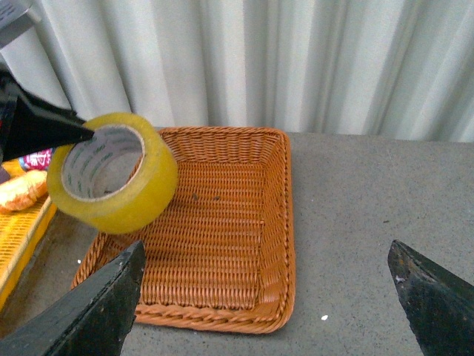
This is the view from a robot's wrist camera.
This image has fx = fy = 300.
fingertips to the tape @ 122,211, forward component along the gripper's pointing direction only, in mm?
The tape @ 122,211: 131 mm.
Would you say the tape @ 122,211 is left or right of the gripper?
I'd say left.
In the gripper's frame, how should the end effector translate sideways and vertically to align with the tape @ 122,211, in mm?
Shift 107 mm left and 79 mm down.
